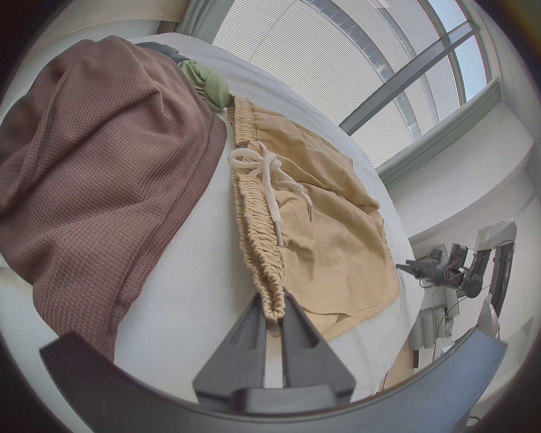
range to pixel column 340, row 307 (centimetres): 15.3
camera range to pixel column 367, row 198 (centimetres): 30.2
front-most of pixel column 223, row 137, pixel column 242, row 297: pixel column 242, row 297
